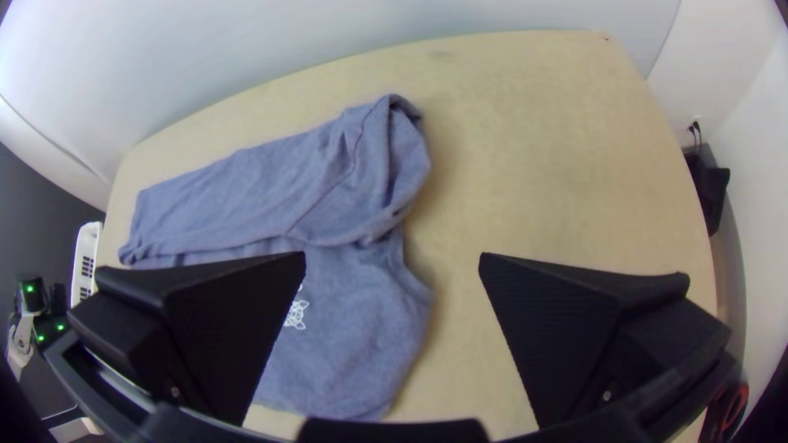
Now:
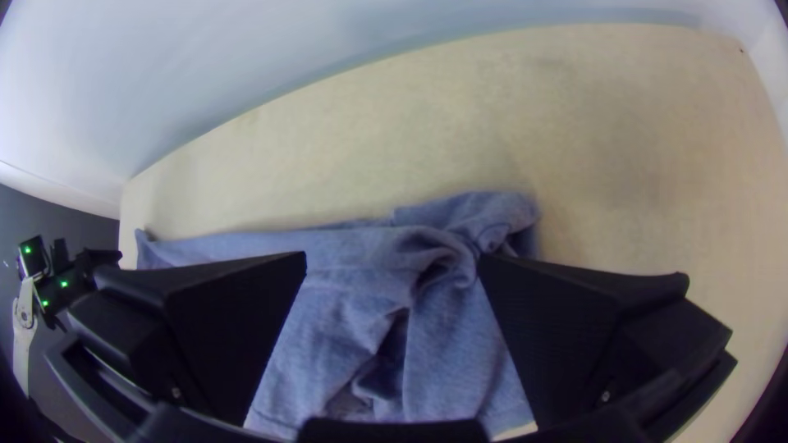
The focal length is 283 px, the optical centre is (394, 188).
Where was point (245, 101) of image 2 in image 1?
[257, 83]
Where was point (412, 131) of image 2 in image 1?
[362, 87]
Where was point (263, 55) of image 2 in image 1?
[279, 50]
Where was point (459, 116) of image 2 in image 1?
[387, 80]
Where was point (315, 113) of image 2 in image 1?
[309, 83]
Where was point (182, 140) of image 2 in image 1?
[197, 111]
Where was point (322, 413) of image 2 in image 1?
[287, 227]
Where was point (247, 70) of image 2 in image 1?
[266, 60]
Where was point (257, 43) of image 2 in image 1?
[278, 41]
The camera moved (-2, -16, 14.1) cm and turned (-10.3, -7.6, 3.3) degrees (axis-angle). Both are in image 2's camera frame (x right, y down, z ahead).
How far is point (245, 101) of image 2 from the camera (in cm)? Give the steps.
In image 1: (257, 83)
Lens distortion: too large to triangulate
Depth ~ 32.5 cm
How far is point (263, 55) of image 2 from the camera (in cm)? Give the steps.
In image 1: (279, 50)
Lens distortion: too large to triangulate
Depth ~ 25.7 cm
